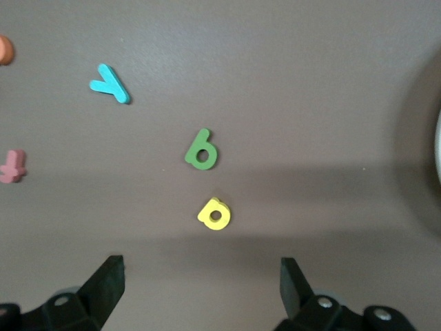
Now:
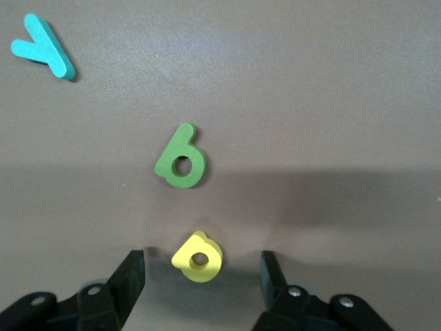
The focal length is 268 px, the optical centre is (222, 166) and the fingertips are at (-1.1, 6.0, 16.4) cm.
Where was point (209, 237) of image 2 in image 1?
[221, 201]
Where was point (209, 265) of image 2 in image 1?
[222, 218]
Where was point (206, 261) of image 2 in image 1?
[220, 216]
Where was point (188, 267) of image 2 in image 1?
[208, 221]
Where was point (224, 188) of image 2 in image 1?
[230, 169]
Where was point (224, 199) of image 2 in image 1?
[230, 176]
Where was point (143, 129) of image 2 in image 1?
[176, 133]
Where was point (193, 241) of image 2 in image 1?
[211, 204]
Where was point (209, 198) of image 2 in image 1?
[220, 176]
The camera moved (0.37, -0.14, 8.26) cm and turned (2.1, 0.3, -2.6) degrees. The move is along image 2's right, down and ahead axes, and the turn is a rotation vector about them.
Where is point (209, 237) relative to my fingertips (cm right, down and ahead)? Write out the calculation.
Match in image 1: (221, 201)
Lens distortion: small
With the camera's turn undone = (221, 201) rotated by (-2.1, -0.3, 2.6) degrees = (218, 211)
Parallax in y = 211 − 237 = -26 px
Pixels from centre = 211 − 166 = 45 px
Depth = (focal length × move down − pixels from centre × move ahead) / parallax = (268 × (-0.14) − 45 × 8.26) / (-26) = (-37.52 − 371.7) / (-26) = -409.22 / (-26) = 15.7 cm
Right of the camera = (x − centre x) × depth / focal length = (209 − 222) × 15.7 / 268 = -0.8 cm
Down from the camera = (y − centre y) × depth / focal length = (237 − 166) × 15.7 / 268 = 4.2 cm
Offset = (right, down, depth) − fingertips = (-0.8, 4.2, 15.7) − (-1.1, 6.0, 16.4) = (0.3, -1.8, -0.7) cm
Is that point where the fingertips would close? no
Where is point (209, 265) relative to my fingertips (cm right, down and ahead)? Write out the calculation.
Match in image 1: (222, 218)
Lens distortion: small
With the camera's turn undone = (222, 218) rotated by (-2.1, -0.3, 2.6) degrees = (218, 228)
Parallax in y = 228 − 265 = -37 px
Pixels from centre = 228 − 166 = 62 px
Depth = (focal length × move down − pixels from centre × move ahead) / parallax = (268 × (-0.14) − 62 × 8.26) / (-37) = (-37.52 − 512.12) / (-37) = -549.64 / (-37) = 14.9 cm
Right of the camera = (x − centre x) × depth / focal length = (209 − 222) × 14.9 / 268 = -0.7 cm
Down from the camera = (y − centre y) × depth / focal length = (265 − 166) × 14.9 / 268 = 5.5 cm
Offset = (right, down, depth) − fingertips = (-0.7, 5.5, 14.9) − (-1.1, 6.0, 16.4) = (0.4, -0.5, -1.5) cm
Is that point where the fingertips would close? yes
